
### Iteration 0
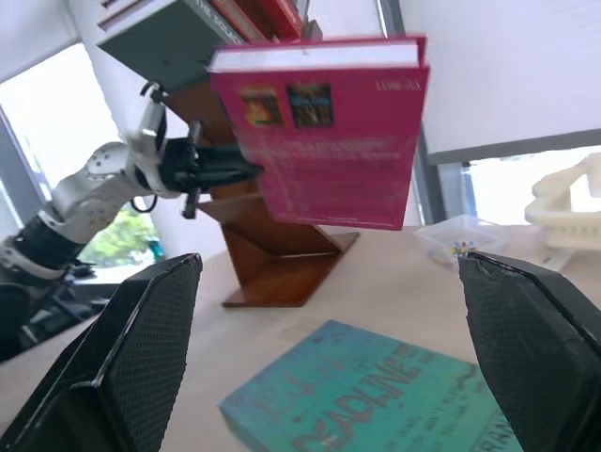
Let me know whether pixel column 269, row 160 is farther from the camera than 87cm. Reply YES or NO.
NO
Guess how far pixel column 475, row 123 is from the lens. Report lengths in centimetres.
80.0
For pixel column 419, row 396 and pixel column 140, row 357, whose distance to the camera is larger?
pixel column 419, row 396

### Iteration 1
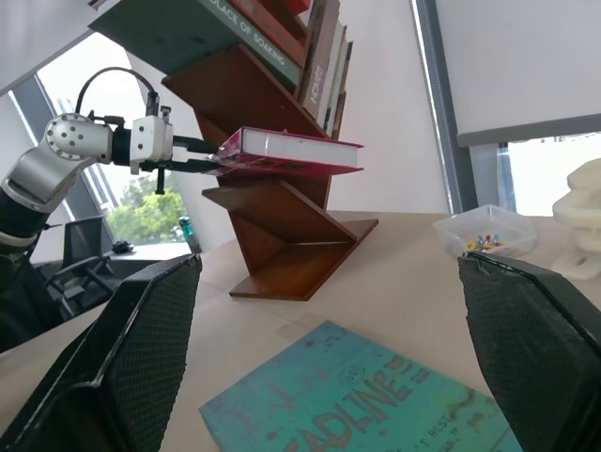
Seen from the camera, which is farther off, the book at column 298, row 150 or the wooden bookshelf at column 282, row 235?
wooden bookshelf
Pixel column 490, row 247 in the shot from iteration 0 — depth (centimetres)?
57.0

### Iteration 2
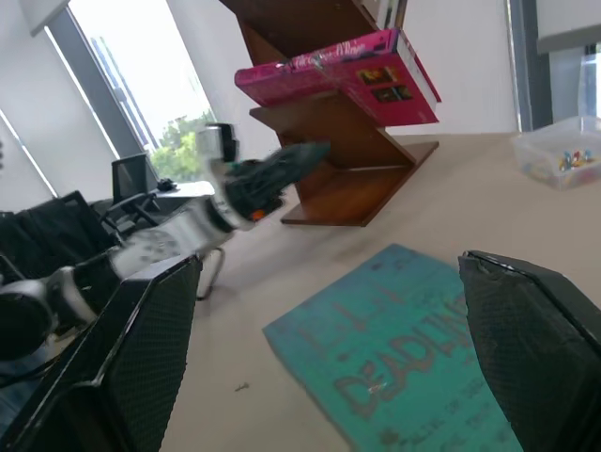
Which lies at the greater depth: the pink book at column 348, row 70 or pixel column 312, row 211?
pixel column 312, row 211
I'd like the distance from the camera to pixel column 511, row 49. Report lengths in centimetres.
73.9
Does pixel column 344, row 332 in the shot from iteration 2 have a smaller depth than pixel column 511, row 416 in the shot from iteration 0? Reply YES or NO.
NO
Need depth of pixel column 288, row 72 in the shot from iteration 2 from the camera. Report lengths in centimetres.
45.3
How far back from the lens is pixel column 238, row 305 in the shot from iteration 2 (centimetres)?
45.5
